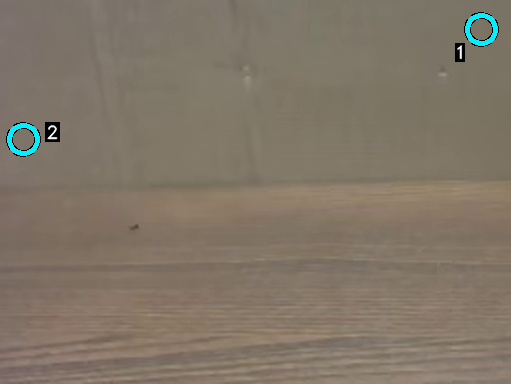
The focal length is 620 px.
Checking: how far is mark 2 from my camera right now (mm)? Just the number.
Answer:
715
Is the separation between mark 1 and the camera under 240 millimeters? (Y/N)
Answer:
N
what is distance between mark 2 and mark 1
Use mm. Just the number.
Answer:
487
